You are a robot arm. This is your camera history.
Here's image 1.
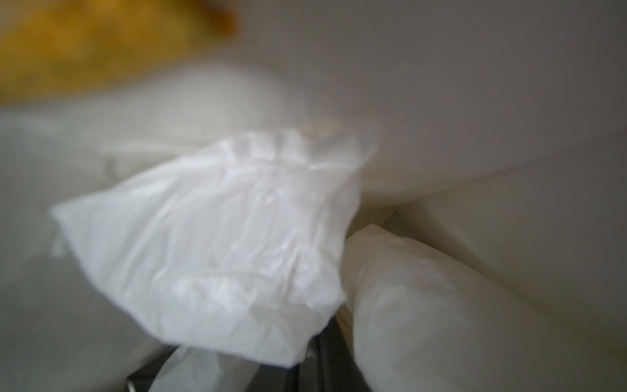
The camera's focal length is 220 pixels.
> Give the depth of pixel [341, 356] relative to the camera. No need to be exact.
about 6 cm
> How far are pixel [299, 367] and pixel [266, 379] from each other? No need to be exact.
about 1 cm
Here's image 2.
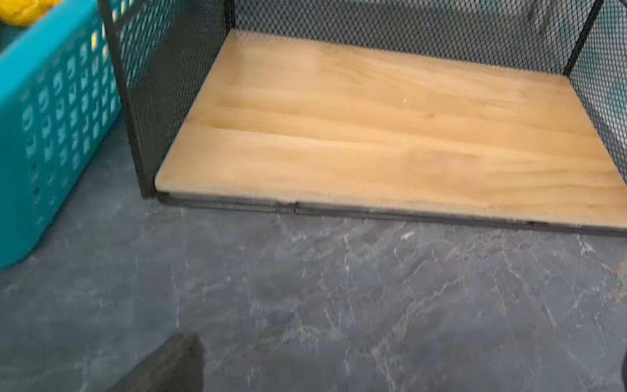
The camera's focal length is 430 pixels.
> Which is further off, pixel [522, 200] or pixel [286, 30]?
pixel [286, 30]
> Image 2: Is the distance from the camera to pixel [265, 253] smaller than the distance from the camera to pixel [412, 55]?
yes
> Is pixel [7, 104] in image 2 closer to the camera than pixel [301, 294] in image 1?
no
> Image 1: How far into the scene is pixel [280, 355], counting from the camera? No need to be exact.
about 6 cm
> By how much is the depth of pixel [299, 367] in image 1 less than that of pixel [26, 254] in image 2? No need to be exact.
17 cm
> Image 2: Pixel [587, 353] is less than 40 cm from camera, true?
yes
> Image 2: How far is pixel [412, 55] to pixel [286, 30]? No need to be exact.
about 10 cm
